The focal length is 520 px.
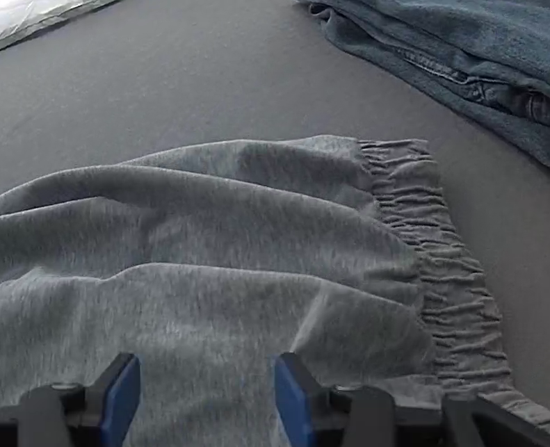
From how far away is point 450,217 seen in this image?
0.866 feet

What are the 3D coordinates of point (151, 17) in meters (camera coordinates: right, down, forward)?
(-0.123, -0.213, 0.494)

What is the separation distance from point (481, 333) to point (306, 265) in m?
0.089

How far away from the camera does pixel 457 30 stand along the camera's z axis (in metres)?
0.315

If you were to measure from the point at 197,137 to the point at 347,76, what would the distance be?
12.1 cm

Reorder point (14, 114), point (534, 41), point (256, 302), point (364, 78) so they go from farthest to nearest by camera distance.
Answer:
point (14, 114), point (364, 78), point (534, 41), point (256, 302)

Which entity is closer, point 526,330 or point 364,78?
point 526,330

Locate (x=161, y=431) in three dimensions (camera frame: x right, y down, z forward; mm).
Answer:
(-46, 87, 201)

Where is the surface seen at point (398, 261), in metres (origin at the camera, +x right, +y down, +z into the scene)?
(0.058, 0.017, 0.241)

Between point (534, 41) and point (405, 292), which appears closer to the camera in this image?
point (405, 292)

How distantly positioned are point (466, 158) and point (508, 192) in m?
0.035

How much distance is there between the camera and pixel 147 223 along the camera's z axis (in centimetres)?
27.5

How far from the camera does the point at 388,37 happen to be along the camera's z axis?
1.205ft

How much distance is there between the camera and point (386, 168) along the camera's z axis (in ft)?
0.906

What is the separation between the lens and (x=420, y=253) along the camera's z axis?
250 millimetres

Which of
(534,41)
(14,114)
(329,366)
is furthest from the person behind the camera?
(14,114)

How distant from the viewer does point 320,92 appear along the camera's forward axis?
0.367 meters

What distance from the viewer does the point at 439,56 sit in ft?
1.092

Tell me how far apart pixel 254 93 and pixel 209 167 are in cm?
10.8

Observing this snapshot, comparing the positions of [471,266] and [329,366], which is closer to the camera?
[329,366]

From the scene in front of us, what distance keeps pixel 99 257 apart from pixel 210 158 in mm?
84

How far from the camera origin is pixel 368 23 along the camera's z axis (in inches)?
14.76

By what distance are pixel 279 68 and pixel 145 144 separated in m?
0.122
